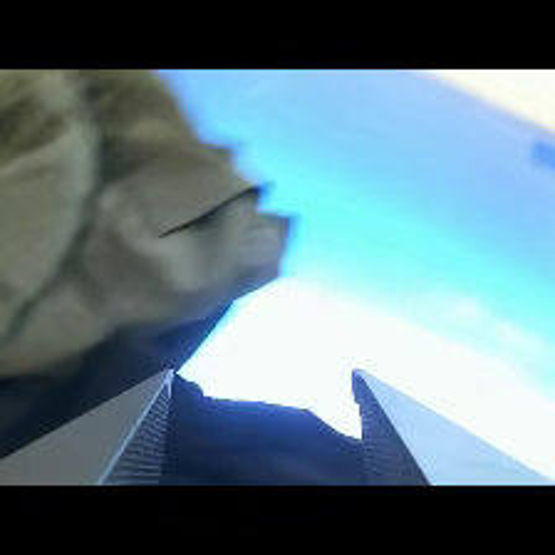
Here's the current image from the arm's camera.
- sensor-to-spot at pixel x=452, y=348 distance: 565 millimetres.
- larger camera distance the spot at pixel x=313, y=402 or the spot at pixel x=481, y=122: The spot at pixel x=481, y=122.
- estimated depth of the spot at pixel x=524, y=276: 612 millimetres.
